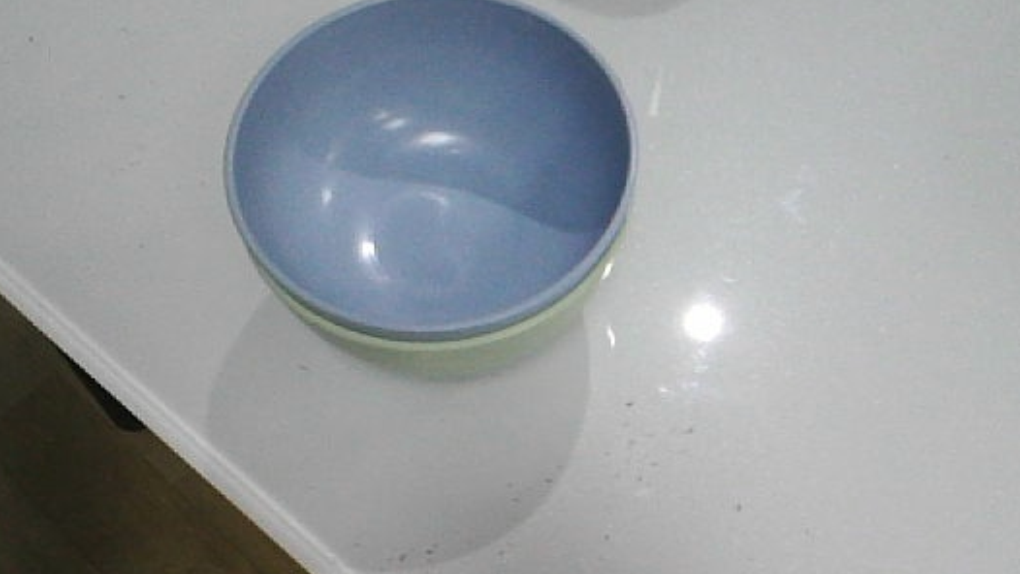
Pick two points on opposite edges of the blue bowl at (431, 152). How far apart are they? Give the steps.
Actual span ~ 13.1 cm
Edge pixels: (225, 166), (633, 166)
Apparent span = 633 - 225 = 408 px
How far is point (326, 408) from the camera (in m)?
0.349
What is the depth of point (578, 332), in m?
0.360
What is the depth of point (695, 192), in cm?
39.0
